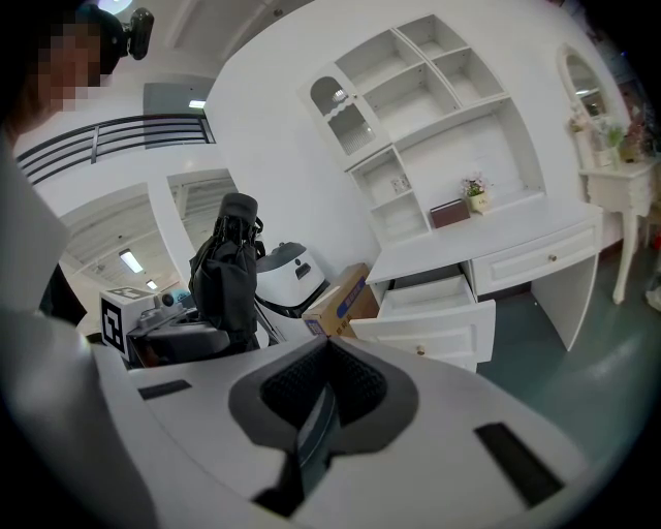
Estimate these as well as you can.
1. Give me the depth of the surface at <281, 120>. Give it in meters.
1.060
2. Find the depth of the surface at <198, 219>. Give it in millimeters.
2551
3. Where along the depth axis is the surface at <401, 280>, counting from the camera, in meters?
0.862
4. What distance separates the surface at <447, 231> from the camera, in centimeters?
65.7
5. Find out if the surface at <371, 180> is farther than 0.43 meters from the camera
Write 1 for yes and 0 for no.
1
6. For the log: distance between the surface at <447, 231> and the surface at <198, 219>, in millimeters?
3840
